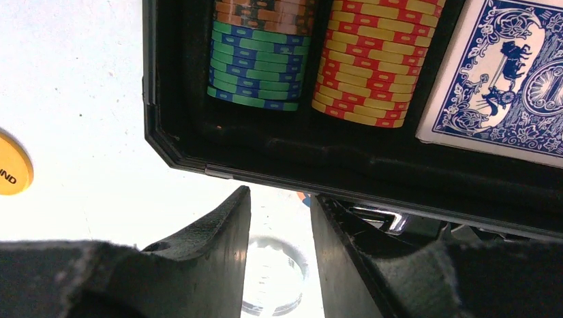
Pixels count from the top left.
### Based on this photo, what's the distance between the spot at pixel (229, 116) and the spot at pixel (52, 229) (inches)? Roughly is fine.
It's about 7 in.

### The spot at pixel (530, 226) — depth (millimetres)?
118 mm, roughly.

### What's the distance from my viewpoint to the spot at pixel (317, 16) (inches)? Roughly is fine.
Somewhere near 4 in.

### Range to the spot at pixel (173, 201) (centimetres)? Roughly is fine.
Depth: 19 cm.

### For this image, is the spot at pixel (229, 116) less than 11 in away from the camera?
Yes.

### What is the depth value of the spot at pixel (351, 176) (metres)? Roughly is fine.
Estimated at 0.12 m.

